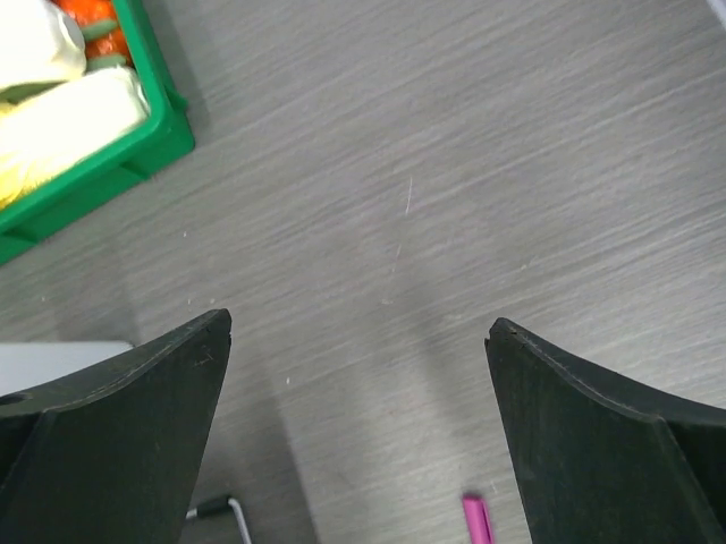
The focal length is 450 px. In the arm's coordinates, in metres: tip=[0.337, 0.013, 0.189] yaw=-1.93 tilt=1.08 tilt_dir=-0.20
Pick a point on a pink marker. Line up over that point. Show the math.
Pink marker: at (474, 507)
Where the gripper would land: (427, 340)
Error right in the image ≈ 0.030 m
Error up in the image ≈ -0.107 m
Image right, in the arm's axes = (cos(yaw), sin(yaw)) = (cos(-1.93), sin(-1.93)) = (-0.352, -0.936)
Image up, in the arm's axes = (-sin(yaw), cos(yaw)) = (0.936, -0.352)
Move = error right · image right + error up · image up = 0.030 · (-0.352, -0.936) + (-0.107) · (0.936, -0.352) = (-0.111, 0.010) m
Target = tip + move = (0.337, 0.013) + (-0.111, 0.010) = (0.226, 0.023) m
Length of the move = √((-0.111)² + 0.010²) = 0.111 m
Already lined up (within 0.02 m)? 0.111 ≥ 0.02, so no
